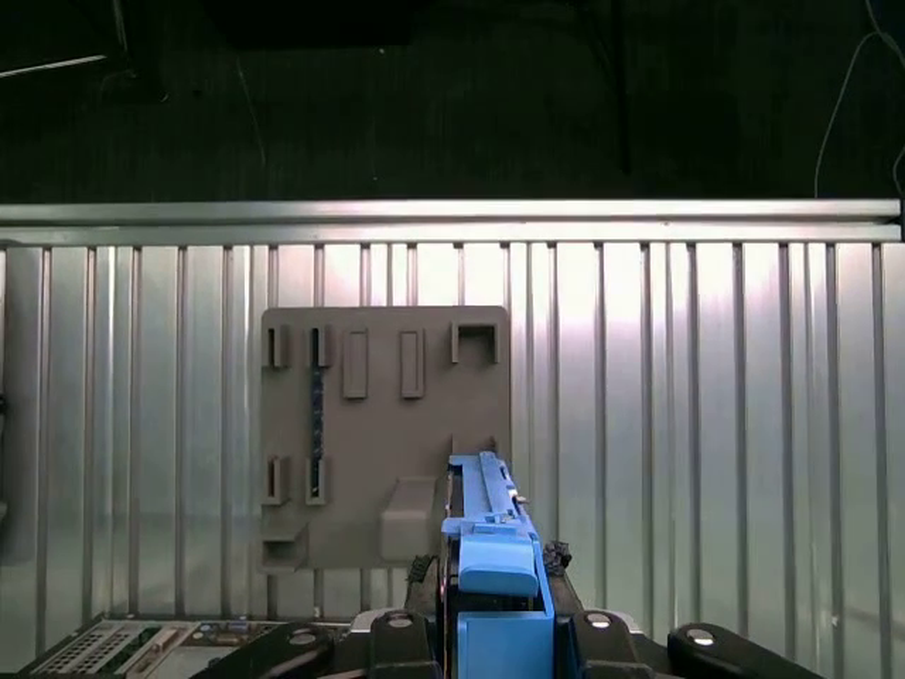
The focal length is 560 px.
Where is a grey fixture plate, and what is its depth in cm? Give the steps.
Position in the image: (383, 423)
Edges: (261, 440), (510, 438)
Size in the image = sqrt((510 - 261)^2 + (440 - 438)^2) = 249 px
True size: about 20.6 cm
Depth = focal length * true size / size in the image = 560 * 20.6 / 249 = 46.3 cm
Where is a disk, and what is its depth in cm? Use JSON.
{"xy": [497, 545], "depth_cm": 13.4}
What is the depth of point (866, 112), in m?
1.283
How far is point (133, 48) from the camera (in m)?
1.283
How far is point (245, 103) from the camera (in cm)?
128.5
